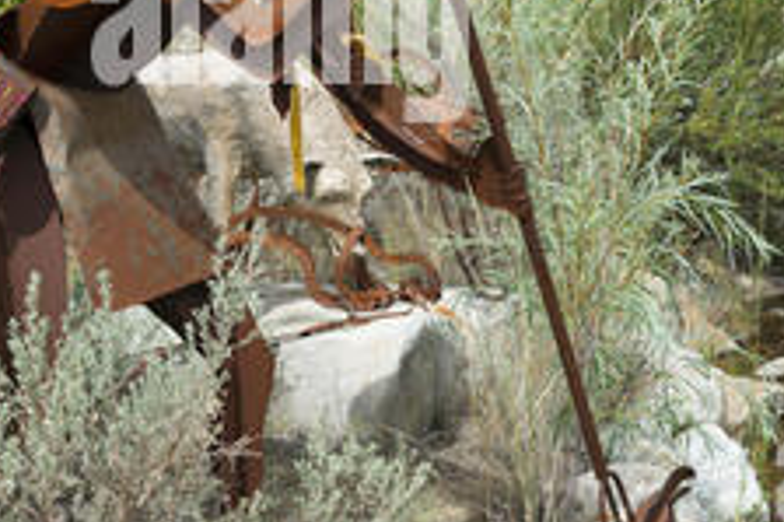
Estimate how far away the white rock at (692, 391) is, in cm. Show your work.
Endpoints: (684, 348), (684, 425)
True size ~ 19.5 cm
Size in pixels = 425 - 348 = 77 px
Focal length ~ 1420 px
Distance from the camera = focal length * true size / size in pixels = 1420 * 19.5 / 77 = 359.6 cm
